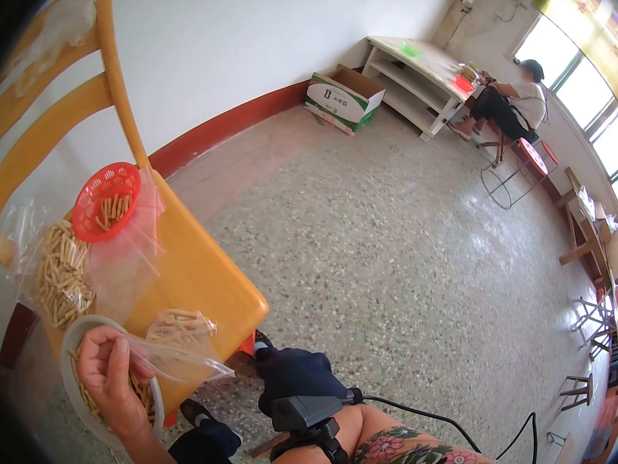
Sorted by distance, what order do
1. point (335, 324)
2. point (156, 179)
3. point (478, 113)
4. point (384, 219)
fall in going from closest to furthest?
1. point (156, 179)
2. point (335, 324)
3. point (384, 219)
4. point (478, 113)

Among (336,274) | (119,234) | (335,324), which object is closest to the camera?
(119,234)

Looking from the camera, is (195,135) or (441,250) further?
(441,250)

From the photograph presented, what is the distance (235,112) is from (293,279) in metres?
0.734

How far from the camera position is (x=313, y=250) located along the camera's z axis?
834 mm

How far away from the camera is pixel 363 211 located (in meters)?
0.950

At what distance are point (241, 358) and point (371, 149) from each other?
1090 millimetres

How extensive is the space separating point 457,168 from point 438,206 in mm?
438

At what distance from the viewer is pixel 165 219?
346mm

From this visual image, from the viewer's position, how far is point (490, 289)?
91.3cm

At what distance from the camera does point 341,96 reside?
1013 millimetres

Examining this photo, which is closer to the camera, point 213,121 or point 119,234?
point 119,234

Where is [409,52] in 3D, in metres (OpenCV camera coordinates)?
(0.585, -1.102, 1.044)

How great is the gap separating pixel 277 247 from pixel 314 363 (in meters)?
0.514

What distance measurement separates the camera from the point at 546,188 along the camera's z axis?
172.3 cm

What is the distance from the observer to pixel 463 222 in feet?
3.473

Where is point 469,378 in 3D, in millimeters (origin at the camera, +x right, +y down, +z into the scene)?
(675, 642, 705)

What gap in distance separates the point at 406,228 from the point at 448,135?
39.40 inches

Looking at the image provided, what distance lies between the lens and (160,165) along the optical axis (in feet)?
2.610

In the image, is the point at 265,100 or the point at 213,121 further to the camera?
the point at 265,100

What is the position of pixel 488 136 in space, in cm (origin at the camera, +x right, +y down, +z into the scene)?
(162.5, -88.2, 159.8)

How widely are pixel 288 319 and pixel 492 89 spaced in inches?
80.99

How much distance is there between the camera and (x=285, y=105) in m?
1.107
